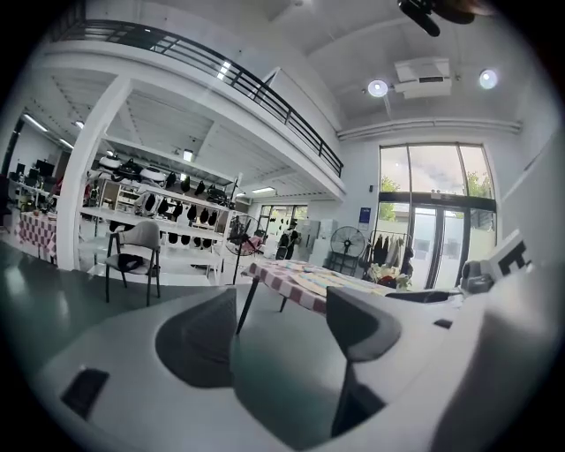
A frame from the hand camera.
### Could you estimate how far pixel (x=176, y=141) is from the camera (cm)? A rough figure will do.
238 cm.

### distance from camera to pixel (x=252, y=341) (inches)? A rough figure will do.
About 37 in.

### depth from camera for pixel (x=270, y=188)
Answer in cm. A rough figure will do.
It's roughly 414 cm from the lens.

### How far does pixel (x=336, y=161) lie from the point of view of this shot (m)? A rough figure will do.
3.95 m from the camera.

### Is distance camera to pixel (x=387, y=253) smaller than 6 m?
yes

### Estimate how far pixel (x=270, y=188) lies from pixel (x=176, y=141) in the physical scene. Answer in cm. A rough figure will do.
293 cm or so.

